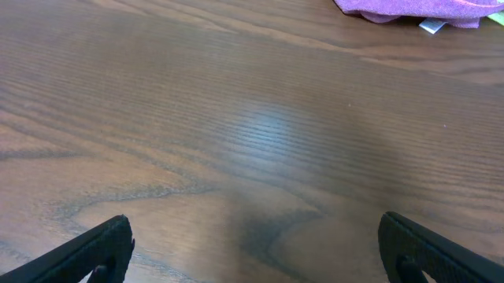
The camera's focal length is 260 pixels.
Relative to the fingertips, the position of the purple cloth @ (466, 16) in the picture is higher.
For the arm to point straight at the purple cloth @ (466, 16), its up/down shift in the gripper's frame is 8 centimetres up.
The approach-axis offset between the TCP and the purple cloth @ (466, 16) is 25 centimetres.
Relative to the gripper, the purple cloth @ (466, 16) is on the right.
